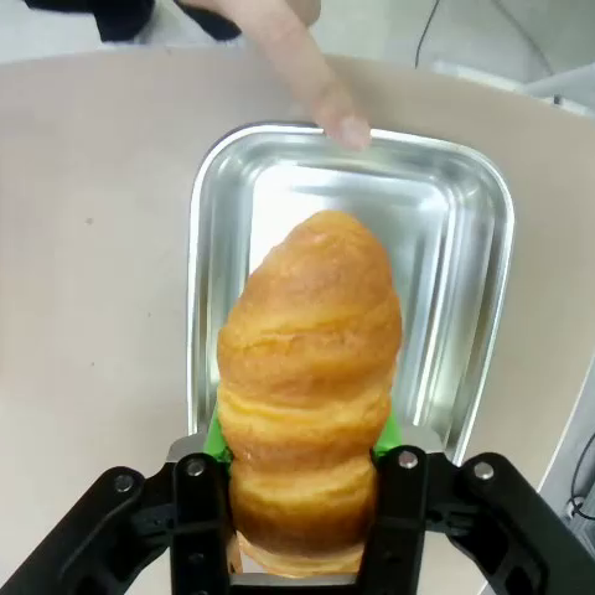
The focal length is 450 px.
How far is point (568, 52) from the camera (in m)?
0.883
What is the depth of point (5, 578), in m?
0.351
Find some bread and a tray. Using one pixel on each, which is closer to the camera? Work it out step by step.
Bread: pixel (310, 335), depth ≈ 9.8 cm
Tray: pixel (431, 197), depth ≈ 21.0 cm
Comparison: 9.8 < 21.0
Closer to the camera: bread
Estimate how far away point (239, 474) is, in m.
0.105
